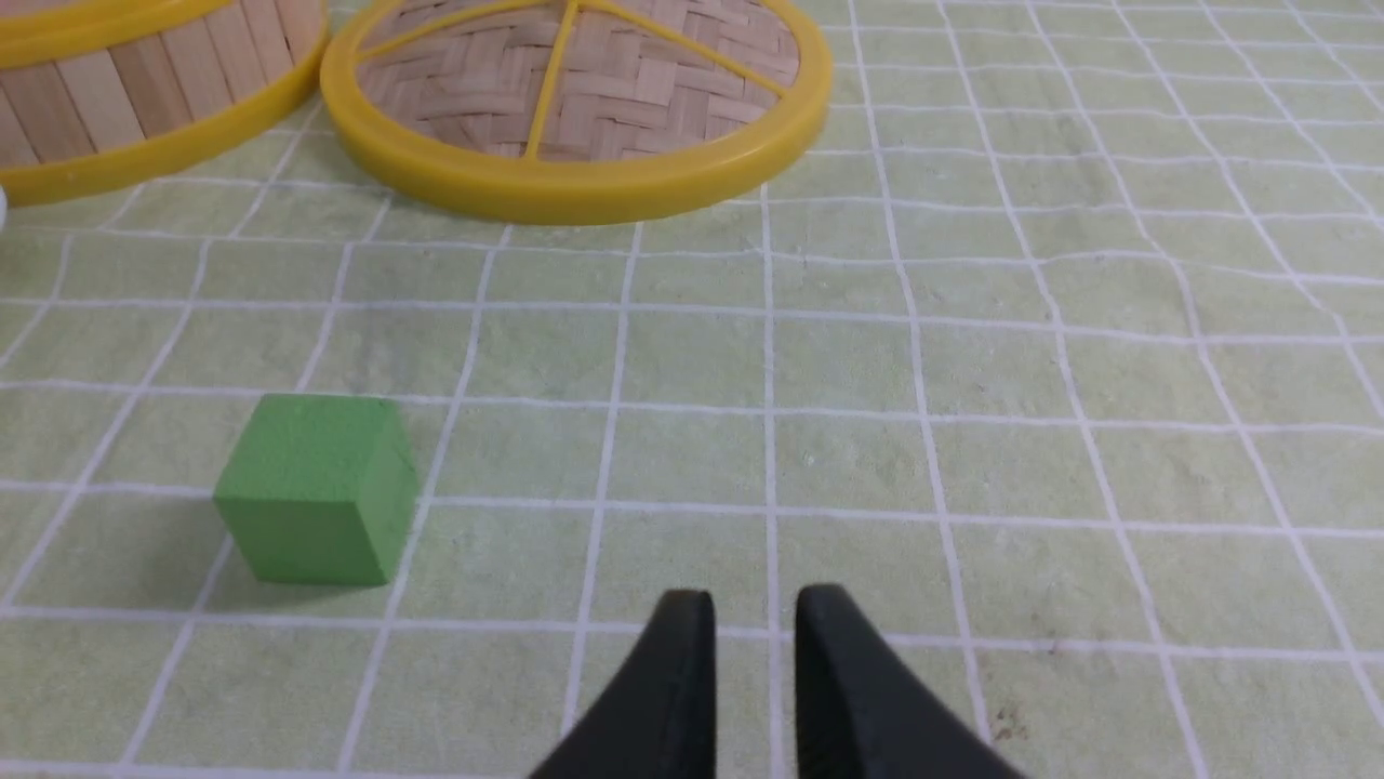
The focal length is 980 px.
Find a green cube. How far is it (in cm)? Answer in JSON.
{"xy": [315, 496], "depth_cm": 23.3}
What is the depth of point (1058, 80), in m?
0.463
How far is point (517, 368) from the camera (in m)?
0.317
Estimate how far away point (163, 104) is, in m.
0.381
